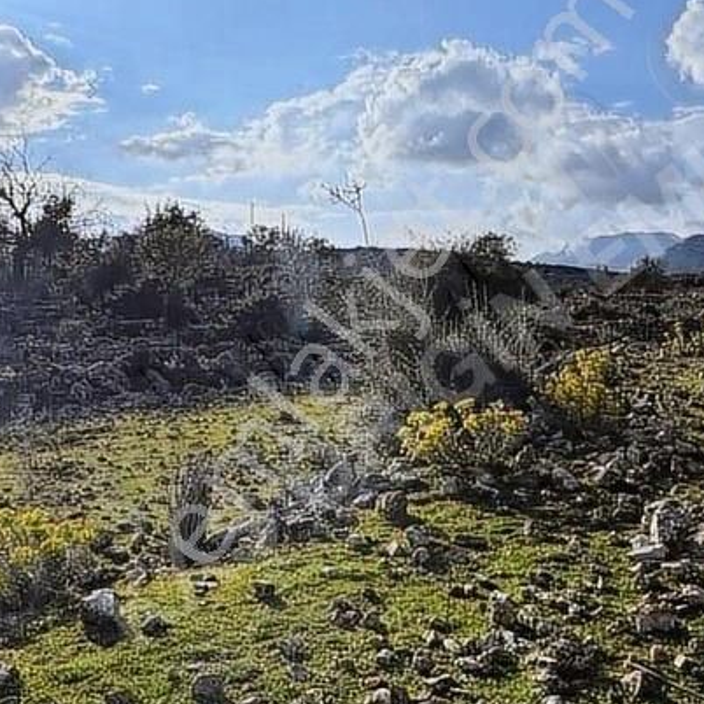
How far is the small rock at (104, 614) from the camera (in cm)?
441.8
